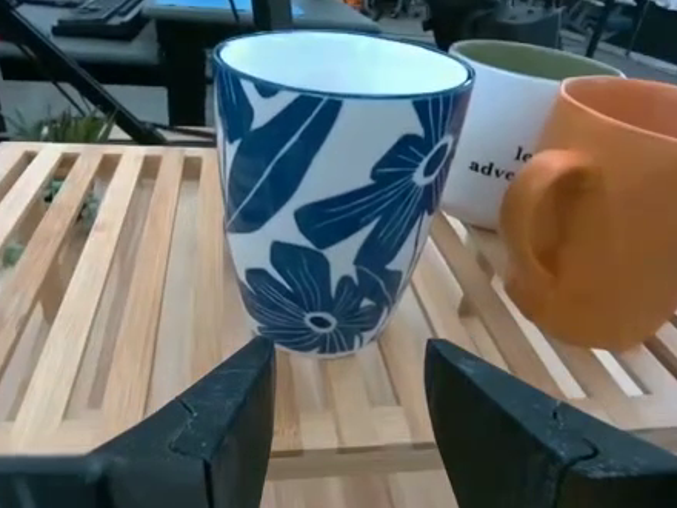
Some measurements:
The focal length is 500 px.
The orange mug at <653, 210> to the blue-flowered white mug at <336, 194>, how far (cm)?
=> 12.0 cm
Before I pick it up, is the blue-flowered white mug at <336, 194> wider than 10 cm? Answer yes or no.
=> no
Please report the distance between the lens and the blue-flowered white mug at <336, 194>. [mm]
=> 146 mm
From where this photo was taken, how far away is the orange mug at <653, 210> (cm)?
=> 17.7 cm
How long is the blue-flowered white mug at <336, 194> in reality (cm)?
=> 12.4 cm
